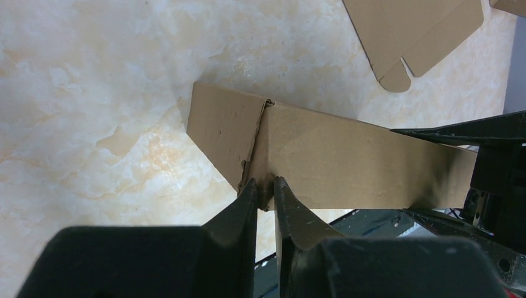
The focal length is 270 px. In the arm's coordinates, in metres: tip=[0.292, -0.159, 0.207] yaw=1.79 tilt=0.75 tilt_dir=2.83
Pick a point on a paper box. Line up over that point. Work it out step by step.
Paper box: pixel (351, 166)
Spot straight below the gripper: (267, 183)
Error right in the picture: about 0.067 m
Error up in the picture: about -0.001 m
Picture right, in the arm's axes = (cos(yaw), sin(yaw)) = (cos(1.79), sin(1.79)) = (-0.217, 0.976)
Picture up, in the arm's axes = (-sin(yaw), cos(yaw)) = (-0.976, -0.217)
Move = error right * picture right + error up * picture up = 0.067 * (-0.217, 0.976) + (-0.001) * (-0.976, -0.217) = (-0.014, 0.066) m
New position = tip + move = (0.292, -0.159) + (-0.014, 0.066) = (0.278, -0.093) m
Distance to move = sqrt((-0.014)^2 + 0.066^2) = 0.067 m
Lined up to begin with (within 0.02 m)? 0.067 >= 0.02, so no
